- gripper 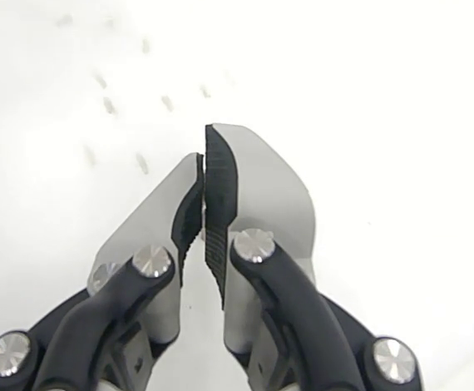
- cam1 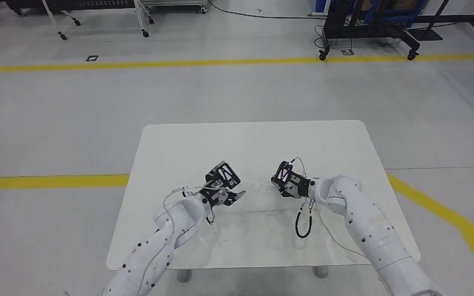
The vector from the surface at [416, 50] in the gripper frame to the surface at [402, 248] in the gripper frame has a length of 9.8 cm.
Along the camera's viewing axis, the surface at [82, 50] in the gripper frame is 17.2 cm out.
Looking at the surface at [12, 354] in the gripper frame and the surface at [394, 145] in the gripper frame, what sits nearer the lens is the surface at [12, 354] in the gripper frame.
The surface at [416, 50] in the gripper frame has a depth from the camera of 20.3 cm.
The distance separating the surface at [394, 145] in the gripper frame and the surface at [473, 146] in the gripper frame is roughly 3.9 cm.
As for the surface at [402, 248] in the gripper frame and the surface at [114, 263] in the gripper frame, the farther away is the surface at [402, 248] in the gripper frame.
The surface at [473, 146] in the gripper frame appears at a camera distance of 19.9 cm.
